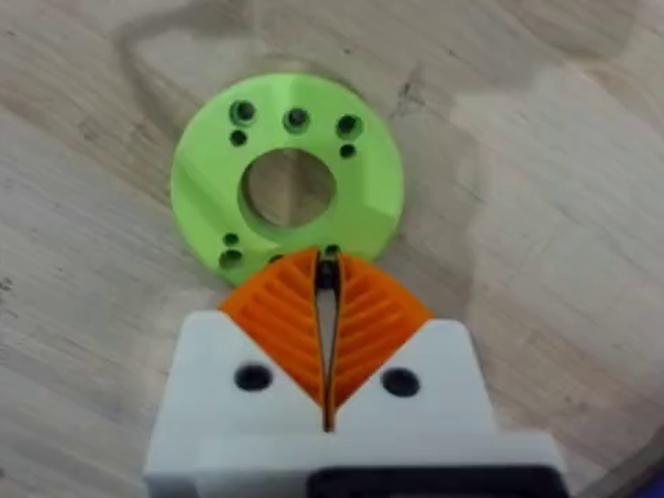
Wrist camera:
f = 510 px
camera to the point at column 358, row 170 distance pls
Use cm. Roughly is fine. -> 19
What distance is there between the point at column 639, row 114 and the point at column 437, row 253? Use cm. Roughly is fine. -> 10
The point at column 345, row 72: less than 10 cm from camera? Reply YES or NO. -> NO
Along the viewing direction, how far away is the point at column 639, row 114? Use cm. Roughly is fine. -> 21
